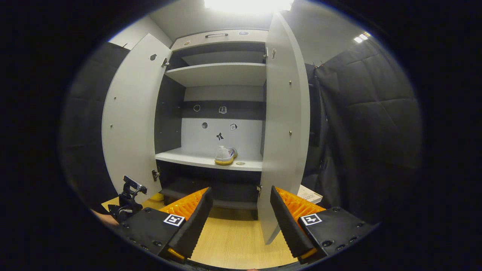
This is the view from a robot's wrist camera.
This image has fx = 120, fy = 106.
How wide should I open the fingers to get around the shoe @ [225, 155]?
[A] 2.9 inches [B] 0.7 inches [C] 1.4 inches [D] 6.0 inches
[A]

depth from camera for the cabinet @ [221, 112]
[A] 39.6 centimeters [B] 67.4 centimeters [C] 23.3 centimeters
[B]

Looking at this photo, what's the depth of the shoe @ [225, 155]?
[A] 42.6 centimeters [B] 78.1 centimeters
[A]

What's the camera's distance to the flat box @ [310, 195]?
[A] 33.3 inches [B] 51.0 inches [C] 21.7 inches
[C]

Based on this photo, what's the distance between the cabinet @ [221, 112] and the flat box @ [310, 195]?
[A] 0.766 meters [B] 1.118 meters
[A]

